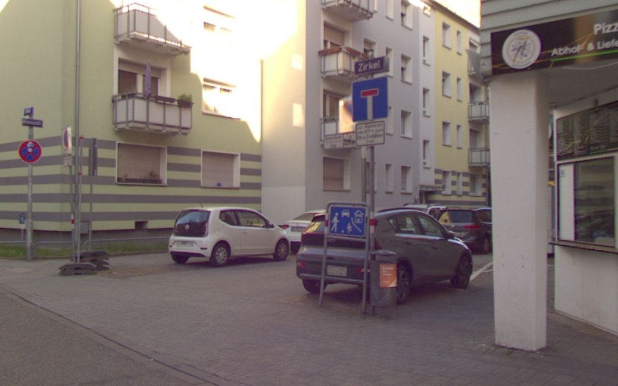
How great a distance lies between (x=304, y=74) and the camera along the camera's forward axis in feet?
77.2

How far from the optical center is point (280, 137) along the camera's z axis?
24149 mm

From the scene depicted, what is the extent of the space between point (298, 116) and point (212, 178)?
421 centimetres

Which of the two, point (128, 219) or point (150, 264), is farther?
point (128, 219)

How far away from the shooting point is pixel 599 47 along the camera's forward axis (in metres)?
5.94

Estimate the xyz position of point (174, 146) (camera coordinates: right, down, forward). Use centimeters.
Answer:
(-483, -164, 2077)

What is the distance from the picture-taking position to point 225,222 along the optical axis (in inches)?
579

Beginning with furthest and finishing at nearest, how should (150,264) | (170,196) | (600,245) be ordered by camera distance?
(170,196) > (150,264) > (600,245)

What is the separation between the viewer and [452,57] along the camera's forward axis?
35563 millimetres

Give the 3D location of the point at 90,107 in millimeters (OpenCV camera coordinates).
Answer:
(-6836, -2591, 17950)

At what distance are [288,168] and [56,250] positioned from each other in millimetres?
9843

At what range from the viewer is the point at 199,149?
71.5ft

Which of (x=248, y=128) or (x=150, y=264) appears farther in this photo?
(x=248, y=128)

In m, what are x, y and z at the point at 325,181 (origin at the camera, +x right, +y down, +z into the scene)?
(0.64, -0.50, 25.13)

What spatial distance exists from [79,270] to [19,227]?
21.3 feet

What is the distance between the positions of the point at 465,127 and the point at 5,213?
27.1 meters

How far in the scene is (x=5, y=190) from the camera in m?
19.1

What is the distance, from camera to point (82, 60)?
1769 cm

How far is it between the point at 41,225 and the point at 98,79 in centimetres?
477

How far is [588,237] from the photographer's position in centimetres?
826

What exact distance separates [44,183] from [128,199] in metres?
2.73

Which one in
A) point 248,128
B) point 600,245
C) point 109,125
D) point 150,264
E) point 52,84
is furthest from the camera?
point 248,128

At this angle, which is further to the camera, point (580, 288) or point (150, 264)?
point (150, 264)
